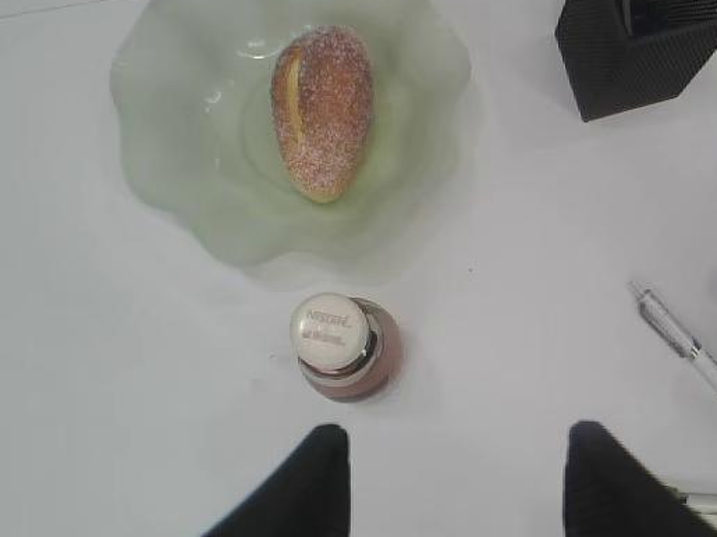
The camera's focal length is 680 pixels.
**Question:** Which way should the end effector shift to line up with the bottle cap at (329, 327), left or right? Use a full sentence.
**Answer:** From the hand's current position, the bottle cap at (329, 327) is to the left.

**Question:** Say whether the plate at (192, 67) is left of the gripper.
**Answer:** Yes.

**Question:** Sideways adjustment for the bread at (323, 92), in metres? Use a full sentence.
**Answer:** The off-center distance of the bread at (323, 92) from the gripper centerline is 0.078 metres left.

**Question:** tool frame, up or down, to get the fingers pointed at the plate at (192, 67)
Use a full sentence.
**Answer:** In the gripper's frame, pointing straight at the plate at (192, 67) requires the gripper to move up.

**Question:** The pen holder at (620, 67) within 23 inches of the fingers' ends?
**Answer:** Yes.

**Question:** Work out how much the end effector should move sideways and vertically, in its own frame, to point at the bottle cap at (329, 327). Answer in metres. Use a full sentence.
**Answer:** The alignment correction needed for the bottle cap at (329, 327) in the tool frame is 0.052 metres left and 0.044 metres down.

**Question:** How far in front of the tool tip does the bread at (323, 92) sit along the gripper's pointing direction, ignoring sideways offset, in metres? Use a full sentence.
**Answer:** Along where the gripper points, the separation between its tips and the bread at (323, 92) is 0.325 metres.

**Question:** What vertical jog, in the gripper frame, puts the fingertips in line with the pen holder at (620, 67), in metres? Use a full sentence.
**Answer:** In the gripper frame, the vertical correction needed to align with the pen holder at (620, 67) is 0.051 metres up.

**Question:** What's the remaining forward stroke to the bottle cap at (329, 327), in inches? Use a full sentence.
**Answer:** The axial distance from the jaws to the bottle cap at (329, 327) is 6.3 inches.

